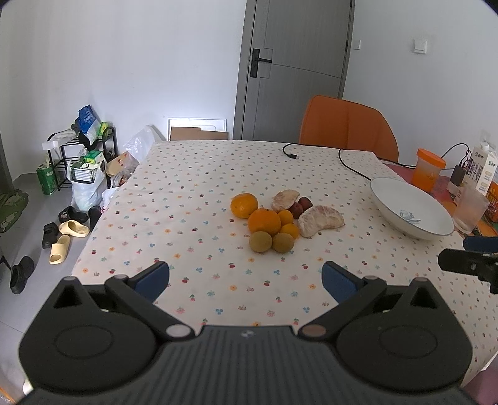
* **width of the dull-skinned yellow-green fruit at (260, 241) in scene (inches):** 1
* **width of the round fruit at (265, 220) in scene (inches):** 1
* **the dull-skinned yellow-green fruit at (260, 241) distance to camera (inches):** 11
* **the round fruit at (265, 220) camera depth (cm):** 29
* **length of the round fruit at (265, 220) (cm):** 4
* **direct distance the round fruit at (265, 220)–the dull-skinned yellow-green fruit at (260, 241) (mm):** 31
